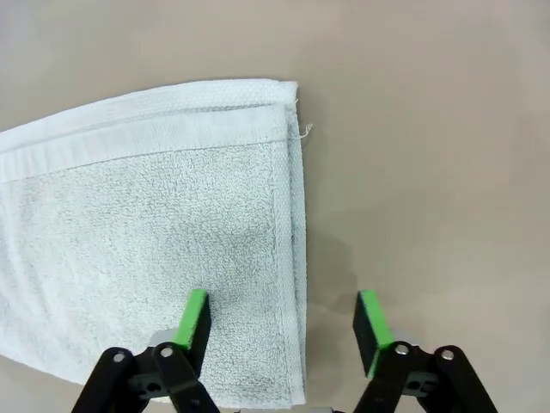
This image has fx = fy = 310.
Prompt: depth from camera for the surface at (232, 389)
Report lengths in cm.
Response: 16.0 cm.

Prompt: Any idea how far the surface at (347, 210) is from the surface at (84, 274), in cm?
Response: 15.2 cm.

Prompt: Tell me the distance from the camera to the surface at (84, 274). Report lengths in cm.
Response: 15.7 cm.

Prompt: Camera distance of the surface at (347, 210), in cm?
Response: 14.1 cm.

